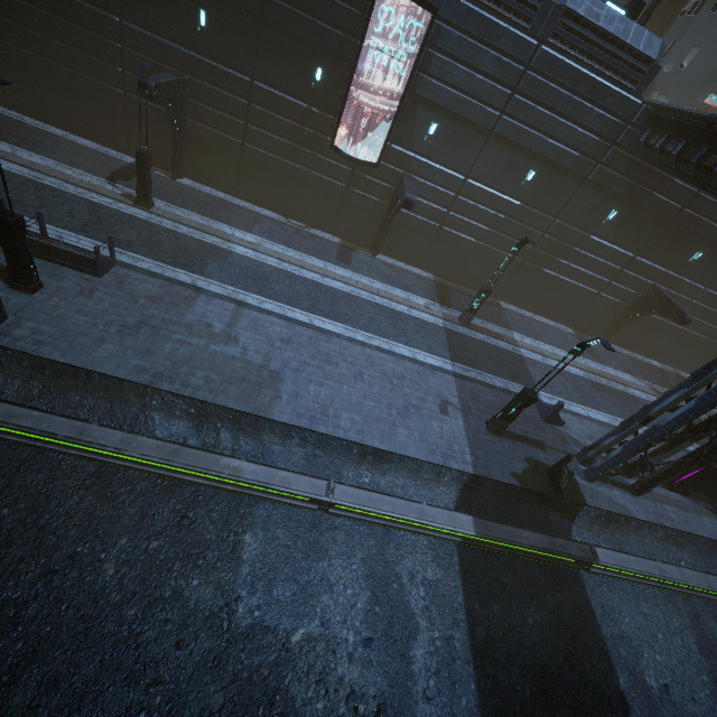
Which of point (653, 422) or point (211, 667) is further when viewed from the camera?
point (653, 422)

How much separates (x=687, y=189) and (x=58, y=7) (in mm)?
32262

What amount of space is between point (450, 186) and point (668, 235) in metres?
13.6

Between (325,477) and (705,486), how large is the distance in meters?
17.4

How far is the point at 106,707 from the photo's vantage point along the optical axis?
22.6 feet

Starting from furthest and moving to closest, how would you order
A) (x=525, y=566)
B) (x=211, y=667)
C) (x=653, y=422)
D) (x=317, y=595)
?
(x=653, y=422), (x=525, y=566), (x=317, y=595), (x=211, y=667)

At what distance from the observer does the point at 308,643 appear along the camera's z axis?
8703 millimetres

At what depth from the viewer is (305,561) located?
391 inches

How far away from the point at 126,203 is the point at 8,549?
14.9 meters

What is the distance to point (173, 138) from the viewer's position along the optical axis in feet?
61.2

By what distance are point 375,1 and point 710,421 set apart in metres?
20.7

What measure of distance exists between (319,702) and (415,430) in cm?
792

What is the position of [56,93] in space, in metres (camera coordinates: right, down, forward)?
(-15.50, -13.60, 18.41)

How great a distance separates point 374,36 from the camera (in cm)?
1614

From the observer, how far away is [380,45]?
53.6ft

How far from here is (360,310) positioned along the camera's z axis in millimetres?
17656

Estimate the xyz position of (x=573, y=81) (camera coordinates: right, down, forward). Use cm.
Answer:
(1005, -1299, 1680)

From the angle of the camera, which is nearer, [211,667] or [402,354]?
[211,667]

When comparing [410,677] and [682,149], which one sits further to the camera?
[682,149]

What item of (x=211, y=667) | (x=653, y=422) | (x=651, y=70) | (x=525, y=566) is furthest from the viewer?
(x=653, y=422)

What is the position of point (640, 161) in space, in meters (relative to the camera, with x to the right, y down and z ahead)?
(14.80, -10.33, 18.83)

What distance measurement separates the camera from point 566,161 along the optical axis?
19.0m

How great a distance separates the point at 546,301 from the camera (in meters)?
24.9
